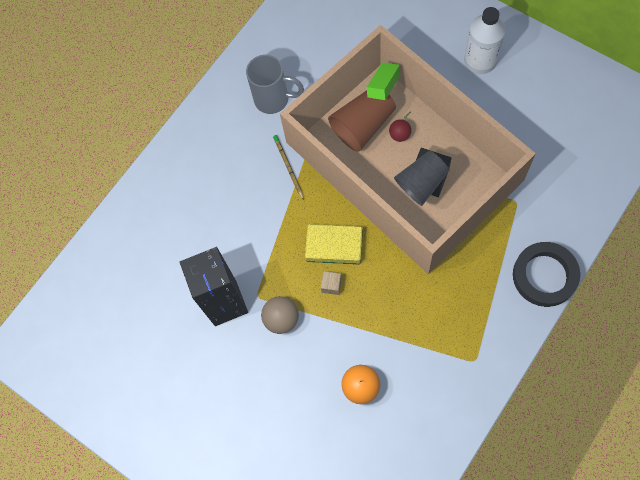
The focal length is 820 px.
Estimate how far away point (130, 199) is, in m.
1.585
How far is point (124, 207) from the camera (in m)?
1.580
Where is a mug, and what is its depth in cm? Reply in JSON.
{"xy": [266, 75], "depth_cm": 161.5}
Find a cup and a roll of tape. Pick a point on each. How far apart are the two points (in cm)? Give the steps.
Cup: pixel (422, 177), depth ~ 143.7 cm
Roll of tape: pixel (561, 258), depth ~ 147.0 cm
Offset across the image ~ 29.0 cm
Depth offset = 147.0 - 143.7 = 3.3 cm
Straight-line distance = sqrt(offset across the image**2 + depth offset**2) = sqrt(29.0**2 + 3.3**2) = 29.2 cm
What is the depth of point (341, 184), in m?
1.512
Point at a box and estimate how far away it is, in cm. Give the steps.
Position in the image: (213, 286)
Edges: (192, 295), (234, 279)
Span in pixels = sqrt((234 - 192)**2 + (295 - 279)**2) = 45 px
True span ~ 7.2 cm
Distance from the camera = focal length * true span / span in pixels = 820 * 7.2 / 45 = 131.2 cm
